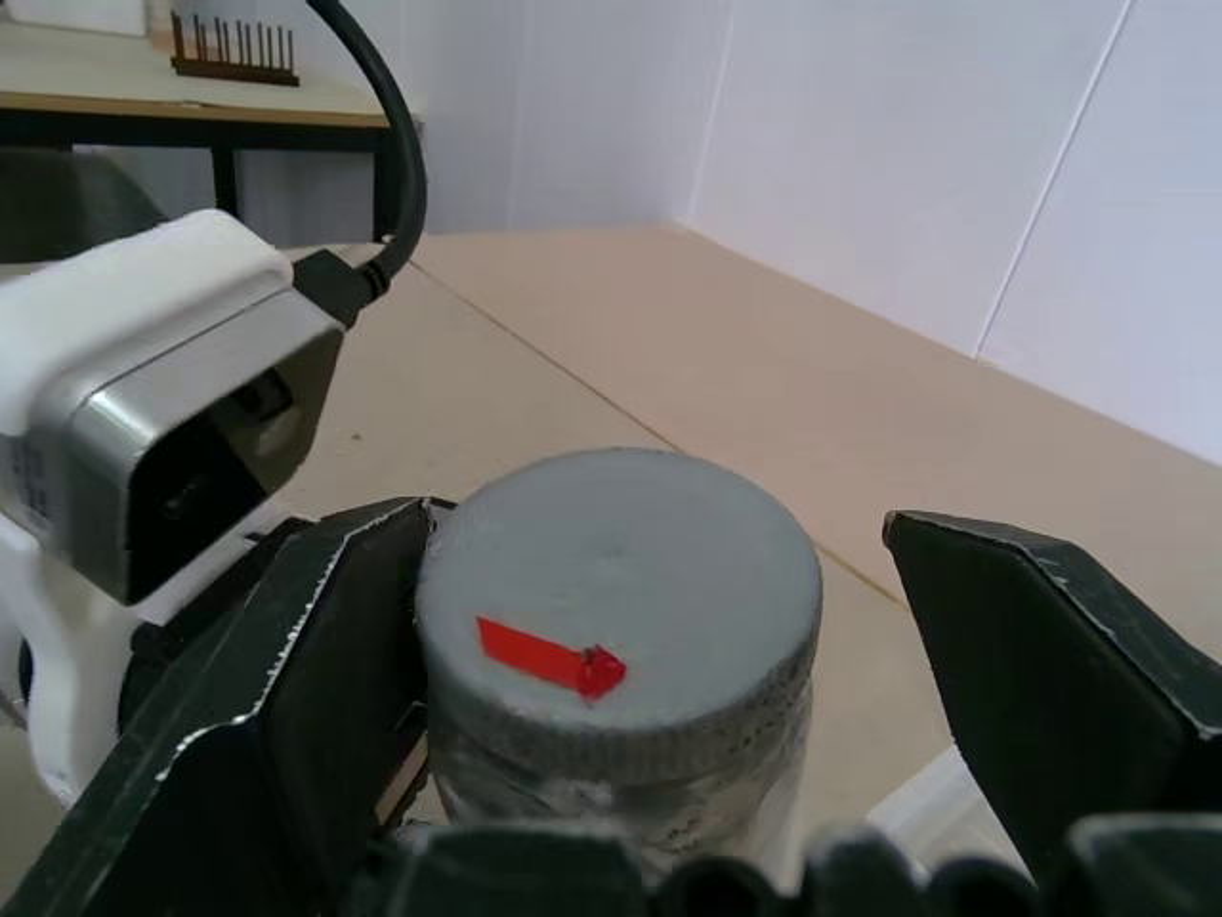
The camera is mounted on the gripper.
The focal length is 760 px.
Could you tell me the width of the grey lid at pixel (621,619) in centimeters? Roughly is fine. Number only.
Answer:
4
